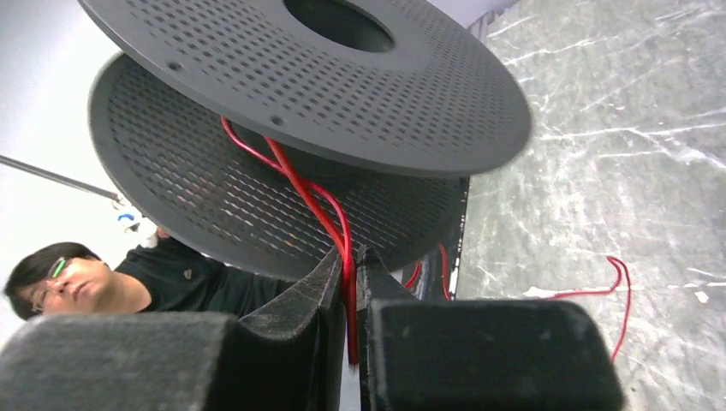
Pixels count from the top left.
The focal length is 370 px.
Q: What's the fingertip-to-target distance if the target is the perforated spool at (412, 109)?
A: 59mm
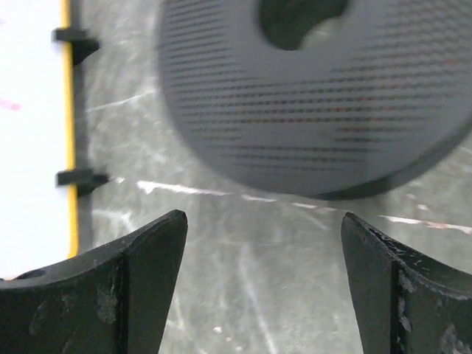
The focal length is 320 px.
Q: What's the fingertip-to-target distance if the target is the perforated spool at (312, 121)?
A: 50mm
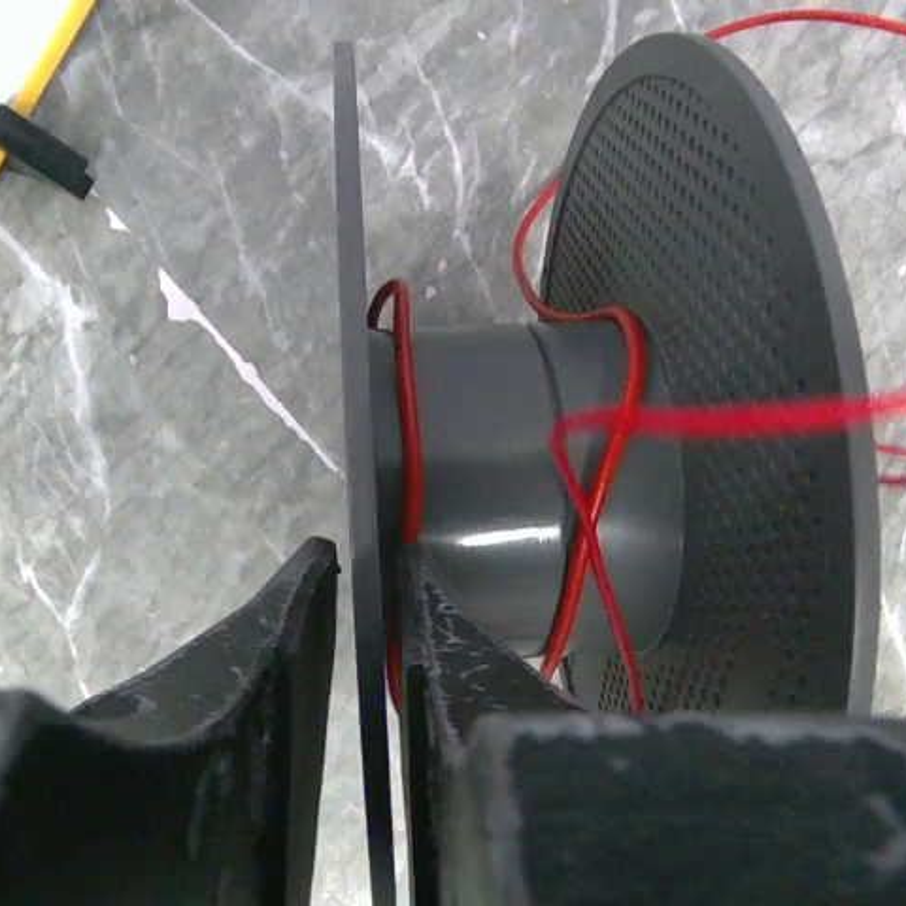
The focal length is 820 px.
Q: What's the fingertip-to-target distance if the target is the perforated spool?
A: 82mm
